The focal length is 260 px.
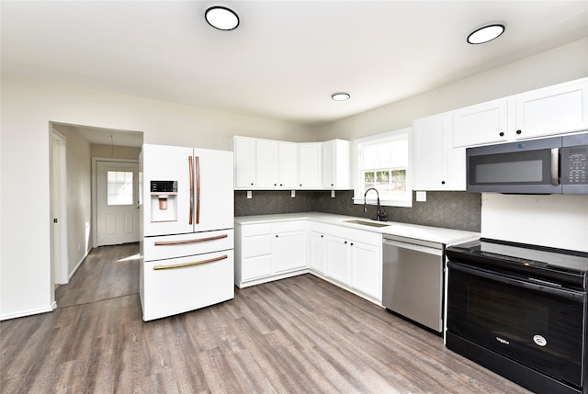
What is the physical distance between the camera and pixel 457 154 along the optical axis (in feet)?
8.06

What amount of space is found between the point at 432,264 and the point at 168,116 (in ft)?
11.8

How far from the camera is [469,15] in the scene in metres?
1.72

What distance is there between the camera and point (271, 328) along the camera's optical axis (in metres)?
2.51

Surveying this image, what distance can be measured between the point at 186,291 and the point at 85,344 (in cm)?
89

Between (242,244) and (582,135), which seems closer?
(582,135)

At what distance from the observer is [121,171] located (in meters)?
6.28

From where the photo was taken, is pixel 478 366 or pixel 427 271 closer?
pixel 478 366

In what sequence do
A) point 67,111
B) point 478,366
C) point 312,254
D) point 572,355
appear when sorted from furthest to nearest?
point 312,254 → point 67,111 → point 478,366 → point 572,355

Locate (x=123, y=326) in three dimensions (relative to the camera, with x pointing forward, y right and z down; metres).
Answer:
(2.55, -1.70, 1.29)

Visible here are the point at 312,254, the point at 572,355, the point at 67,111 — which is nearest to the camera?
the point at 572,355

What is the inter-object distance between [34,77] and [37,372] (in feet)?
9.19

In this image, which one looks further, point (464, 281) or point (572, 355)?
point (464, 281)

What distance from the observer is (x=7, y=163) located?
263 centimetres

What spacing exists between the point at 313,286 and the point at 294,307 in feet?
2.22

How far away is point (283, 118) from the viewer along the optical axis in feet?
14.0

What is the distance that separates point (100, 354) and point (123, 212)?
198 inches

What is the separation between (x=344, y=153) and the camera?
4.09m

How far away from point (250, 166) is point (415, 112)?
7.66 ft

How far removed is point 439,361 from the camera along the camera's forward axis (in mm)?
2014

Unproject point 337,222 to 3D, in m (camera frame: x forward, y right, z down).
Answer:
(3.44, 0.59, 0.35)

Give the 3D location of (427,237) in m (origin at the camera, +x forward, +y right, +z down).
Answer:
(2.42, 1.26, 0.38)

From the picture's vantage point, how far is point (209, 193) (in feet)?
9.66
